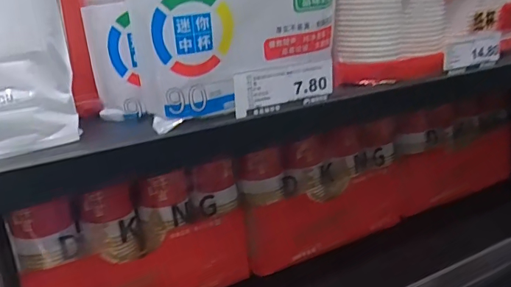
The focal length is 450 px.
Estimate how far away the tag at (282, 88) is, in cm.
40.3
